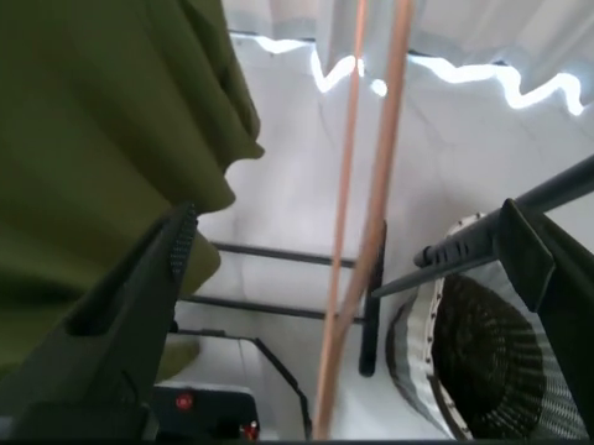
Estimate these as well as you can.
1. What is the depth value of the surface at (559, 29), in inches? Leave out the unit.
38.8
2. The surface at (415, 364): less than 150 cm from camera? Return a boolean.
true
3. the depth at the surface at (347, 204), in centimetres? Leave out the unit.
111.5
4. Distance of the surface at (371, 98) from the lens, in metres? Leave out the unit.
1.205
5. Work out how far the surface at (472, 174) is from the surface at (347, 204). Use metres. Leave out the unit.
0.385
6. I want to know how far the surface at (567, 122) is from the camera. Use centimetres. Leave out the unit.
118.4
